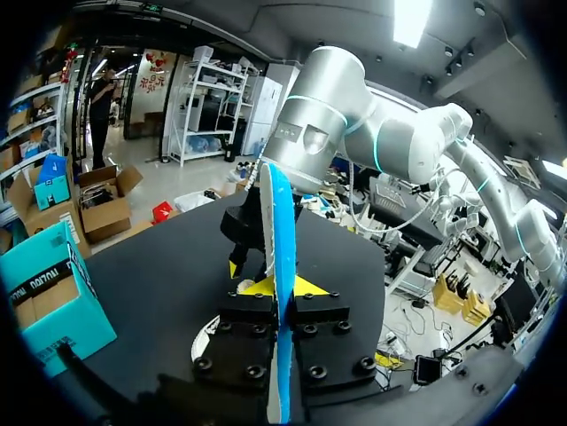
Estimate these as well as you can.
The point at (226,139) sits 345.9 cm from the camera.
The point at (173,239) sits 45.6 cm from the camera.
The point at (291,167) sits 22.6 cm from the camera.
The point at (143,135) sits 303.1 cm from the camera.
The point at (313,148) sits 22.4 cm from the camera.
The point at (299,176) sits 23.0 cm from the camera.
